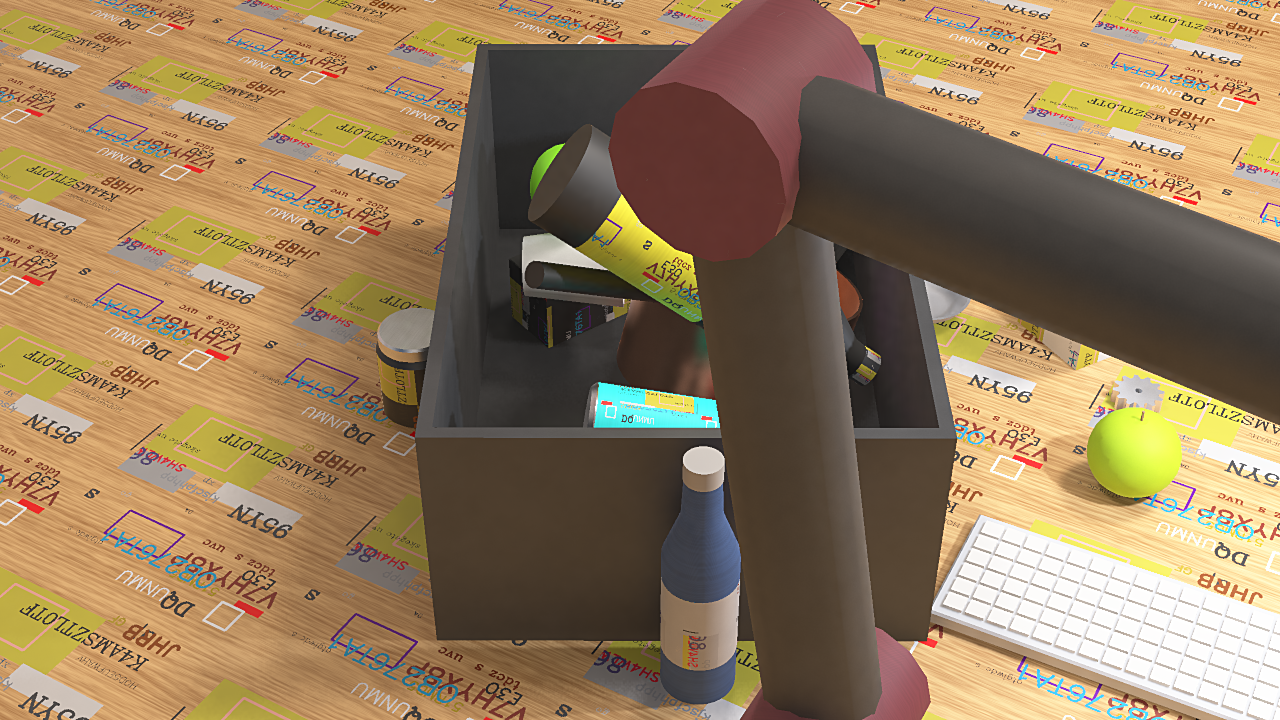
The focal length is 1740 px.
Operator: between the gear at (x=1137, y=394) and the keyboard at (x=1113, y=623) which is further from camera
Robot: gear
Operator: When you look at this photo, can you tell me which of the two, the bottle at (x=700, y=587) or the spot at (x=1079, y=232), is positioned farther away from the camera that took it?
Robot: bottle at (x=700, y=587)
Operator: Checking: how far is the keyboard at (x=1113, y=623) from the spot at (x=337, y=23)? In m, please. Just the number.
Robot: 1.31
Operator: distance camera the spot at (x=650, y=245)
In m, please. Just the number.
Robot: 1.33
